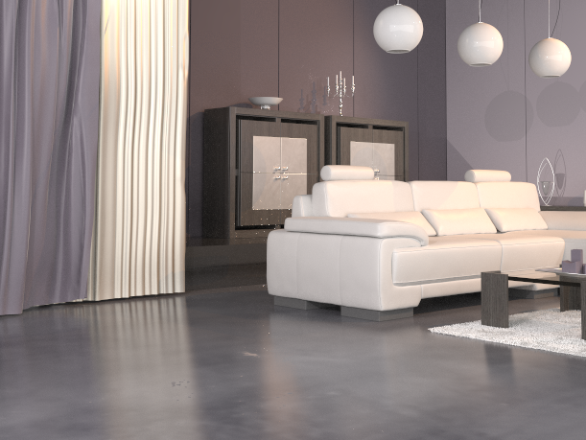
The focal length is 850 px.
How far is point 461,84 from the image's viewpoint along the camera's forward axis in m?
9.25

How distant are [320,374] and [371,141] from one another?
493 cm

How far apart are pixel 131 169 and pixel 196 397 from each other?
2.71 metres

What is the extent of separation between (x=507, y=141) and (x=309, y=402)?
651cm

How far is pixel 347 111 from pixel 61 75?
3.95 meters

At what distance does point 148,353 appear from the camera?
3681 millimetres

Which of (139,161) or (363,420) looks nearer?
(363,420)

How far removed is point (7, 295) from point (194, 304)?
43.8 inches

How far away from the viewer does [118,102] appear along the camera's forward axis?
5312 millimetres

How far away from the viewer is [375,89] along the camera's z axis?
863cm

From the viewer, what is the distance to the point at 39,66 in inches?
187

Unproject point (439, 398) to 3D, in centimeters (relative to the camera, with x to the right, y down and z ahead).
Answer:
(49, 60, 295)

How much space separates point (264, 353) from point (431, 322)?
1236 mm

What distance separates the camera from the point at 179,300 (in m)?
5.40

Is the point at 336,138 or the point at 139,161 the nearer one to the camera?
the point at 139,161

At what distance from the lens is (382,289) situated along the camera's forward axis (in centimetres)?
457

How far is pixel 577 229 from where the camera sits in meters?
6.35

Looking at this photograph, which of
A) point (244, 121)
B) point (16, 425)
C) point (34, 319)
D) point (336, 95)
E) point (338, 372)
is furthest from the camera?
point (336, 95)

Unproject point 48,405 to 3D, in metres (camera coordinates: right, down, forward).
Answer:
(-0.79, 0.60, 2.79)

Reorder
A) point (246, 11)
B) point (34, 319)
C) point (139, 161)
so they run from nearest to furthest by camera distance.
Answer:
point (34, 319) → point (139, 161) → point (246, 11)

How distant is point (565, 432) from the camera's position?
2558 mm

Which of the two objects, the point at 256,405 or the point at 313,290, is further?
the point at 313,290

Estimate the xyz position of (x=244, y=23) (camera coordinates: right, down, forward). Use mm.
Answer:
(-436, -1752, 7448)
